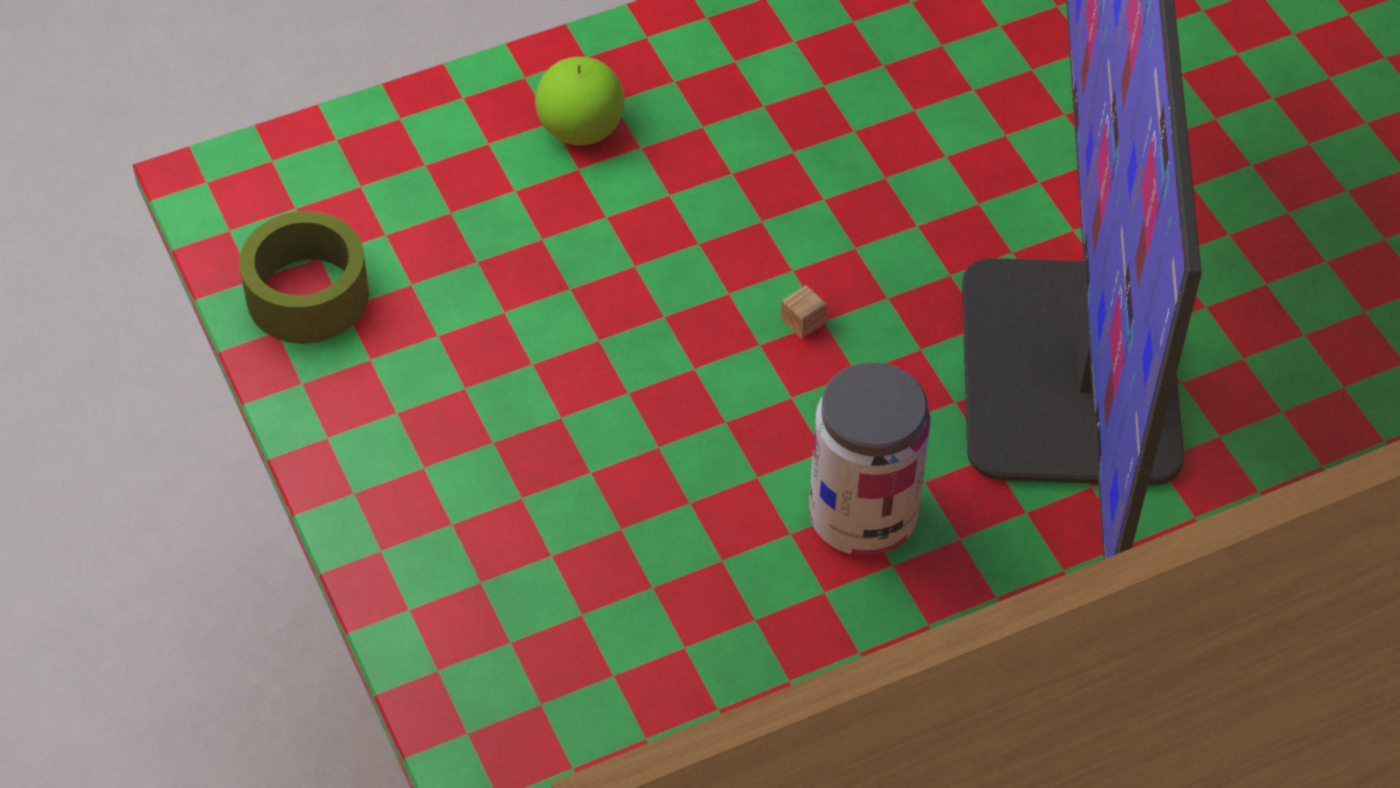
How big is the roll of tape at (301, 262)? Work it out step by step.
Actual size ~ 11.1 cm
Endpoints: (294, 212), (313, 342)
Size in pixels = sqrt((313 - 294)**2 + (342 - 212)**2) = 131 px
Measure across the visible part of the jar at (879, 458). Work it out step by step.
Actual size ~ 8.2 cm
Endpoints: (813, 453), (924, 463)
Size in pixels = sqrt((924 - 813)**2 + (463 - 453)**2) = 111 px
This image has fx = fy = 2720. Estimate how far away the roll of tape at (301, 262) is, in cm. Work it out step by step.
Distance from the camera = focal length * actual size / size in pixels = 2720 * 11.1 / 131 = 230.5 cm
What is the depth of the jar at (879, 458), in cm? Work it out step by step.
Distance from the camera = focal length * actual size / size in pixels = 2720 * 8.2 / 111 = 200.9 cm
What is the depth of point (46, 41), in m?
3.226
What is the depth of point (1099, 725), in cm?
155.1
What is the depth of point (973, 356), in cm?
219.3
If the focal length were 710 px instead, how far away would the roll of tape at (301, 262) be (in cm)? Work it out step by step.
Distance from the camera = focal length * actual size / size in pixels = 710 * 11.1 / 131 = 60.2 cm
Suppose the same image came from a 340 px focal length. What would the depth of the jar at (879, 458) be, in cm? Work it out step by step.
Distance from the camera = focal length * actual size / size in pixels = 340 * 8.2 / 111 = 25.1 cm
